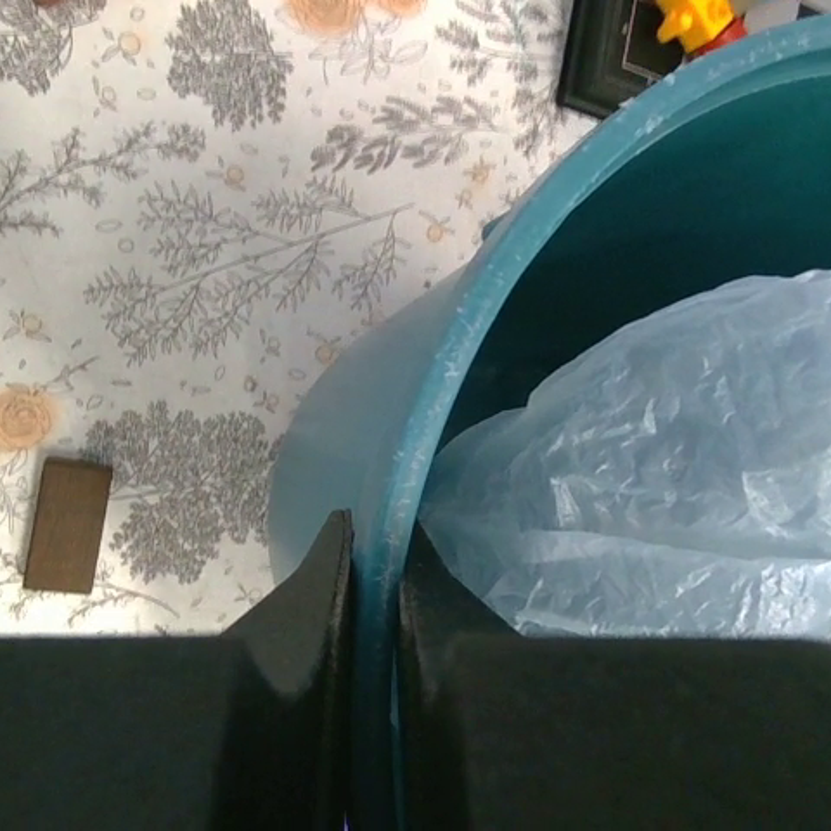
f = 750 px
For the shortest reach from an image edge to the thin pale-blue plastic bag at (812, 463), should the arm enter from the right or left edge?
Right
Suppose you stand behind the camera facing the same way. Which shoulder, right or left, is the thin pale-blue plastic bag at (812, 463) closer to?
Right
